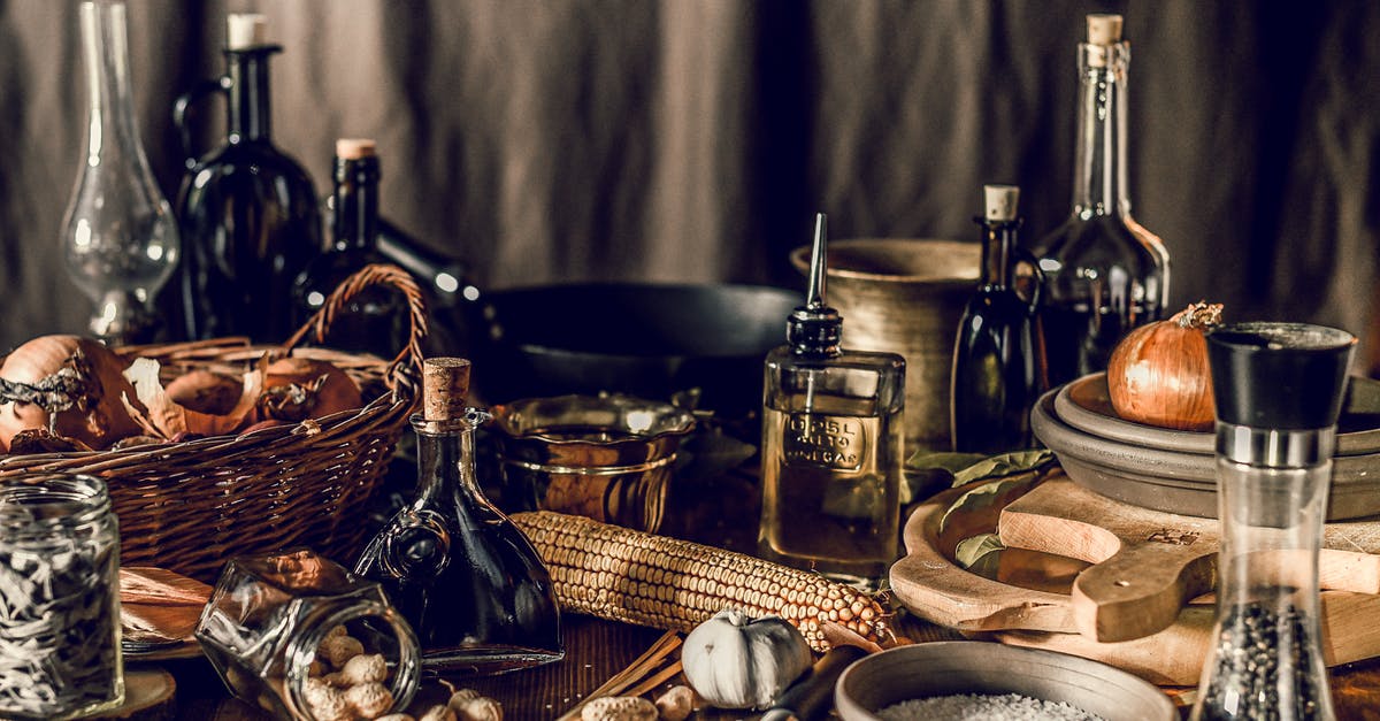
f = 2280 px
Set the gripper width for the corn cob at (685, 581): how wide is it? 5 centimeters
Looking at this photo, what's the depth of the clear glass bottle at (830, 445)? 131 centimeters
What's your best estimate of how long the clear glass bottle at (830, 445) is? 21 centimeters
